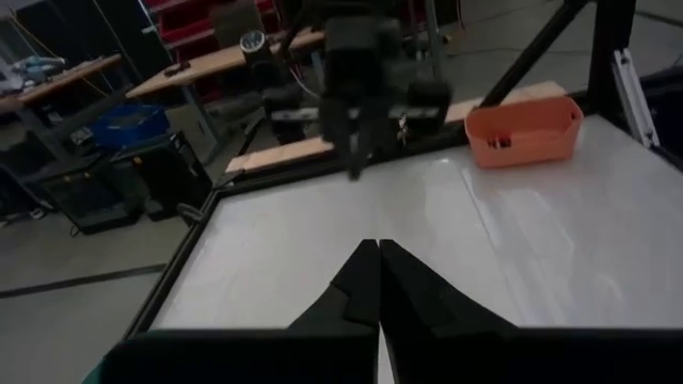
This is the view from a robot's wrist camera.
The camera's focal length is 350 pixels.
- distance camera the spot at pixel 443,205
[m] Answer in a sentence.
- The distance from the camera to the spot at pixel 443,205 comes out to 0.51 m.
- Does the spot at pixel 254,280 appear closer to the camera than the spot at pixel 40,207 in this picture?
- yes
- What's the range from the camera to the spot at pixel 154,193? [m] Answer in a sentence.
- From the viewpoint of this photo, the spot at pixel 154,193 is 2.41 m away.
